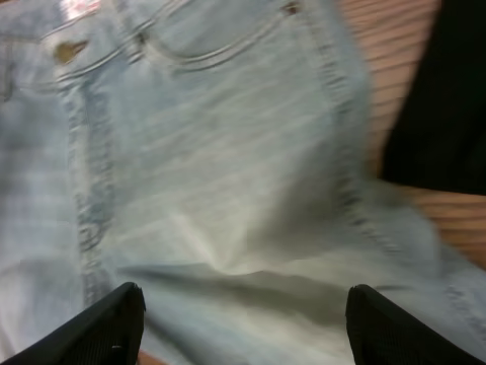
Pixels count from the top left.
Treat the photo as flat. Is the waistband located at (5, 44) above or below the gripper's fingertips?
Above.
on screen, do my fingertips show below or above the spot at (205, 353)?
Above.
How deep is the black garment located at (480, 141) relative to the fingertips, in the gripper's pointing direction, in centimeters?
Approximately 12.0 cm.
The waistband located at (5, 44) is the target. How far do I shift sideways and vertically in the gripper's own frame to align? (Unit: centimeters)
Left: 21.6 cm and up: 6.2 cm.
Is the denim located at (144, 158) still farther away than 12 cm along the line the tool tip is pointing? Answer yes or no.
Yes.
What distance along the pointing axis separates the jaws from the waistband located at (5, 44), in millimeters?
Approximately 244 mm.
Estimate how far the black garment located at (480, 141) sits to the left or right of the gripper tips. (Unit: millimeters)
Right: 143 mm.
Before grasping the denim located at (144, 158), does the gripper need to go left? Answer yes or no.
Yes.
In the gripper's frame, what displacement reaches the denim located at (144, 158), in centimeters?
Left: 8.3 cm, down: 2.4 cm and forward: 18.1 cm.
